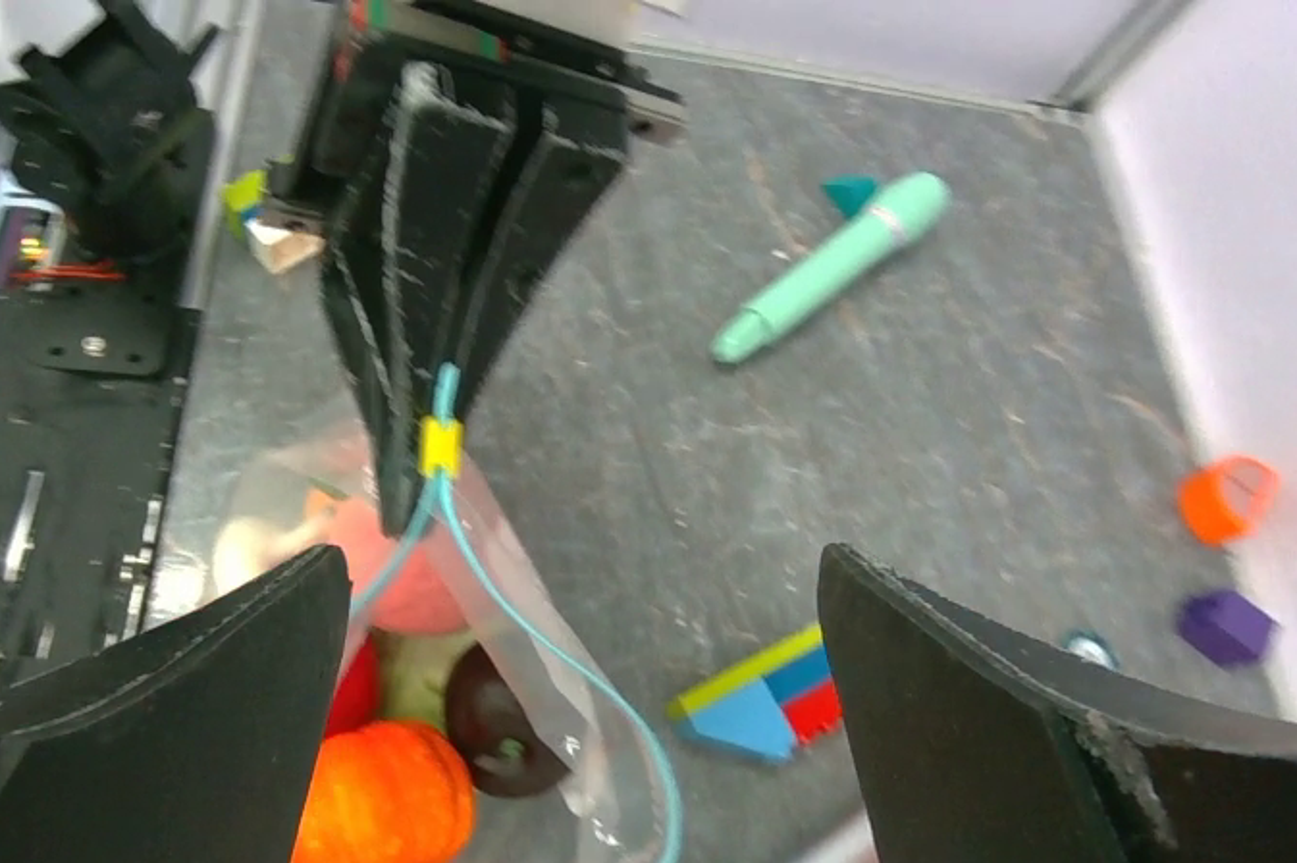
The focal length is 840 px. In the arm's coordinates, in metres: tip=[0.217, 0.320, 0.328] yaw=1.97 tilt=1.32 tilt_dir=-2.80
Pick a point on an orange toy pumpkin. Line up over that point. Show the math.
Orange toy pumpkin: pixel (388, 817)
Spot straight below the gripper: (469, 713)
Gap right in the image ≈ -0.028 m
Gap up in the image ≈ -0.039 m
Image right, in the arm's axes = (cos(yaw), sin(yaw)) = (cos(1.97), sin(1.97)) = (-0.389, 0.921)
Image up, in the arm's axes = (-sin(yaw), cos(yaw)) = (-0.921, -0.389)
Move = gap right × image right + gap up × image up = -0.028 × (-0.389, 0.921) + (-0.039) × (-0.921, -0.389) = (0.047, -0.011) m
Goal = tip + move = (0.217, 0.320) + (0.047, -0.011) = (0.264, 0.309) m
Length of the move = √(0.047² + (-0.011)²) = 0.048 m
Lined up to begin with (within 0.02 m)? 0.048 ≥ 0.02, so no
